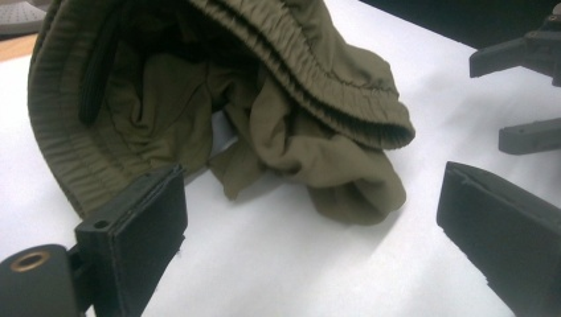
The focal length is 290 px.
Query: Tell me the distance from the viewpoint to the garment at (265, 119).
Result: 16.6 cm
Query: Find the distance between point (271, 52) and the garment at (265, 119).
Result: 3.7 cm
Query: Compute the depth of point (285, 86) in camera coordinates.
Result: 16.0 cm
Query: How much more remote from the camera is point (282, 268) than point (521, 218)?
Result: 10.6 cm
Query: Distance from camera: which is greater, point (271, 52) or point (434, 209)?
Result: point (434, 209)
Query: If I'm looking through this camera, how far away is point (302, 229)?
Result: 19.1 cm
Query: camera to point (230, 107) distance pls
Result: 21.1 cm
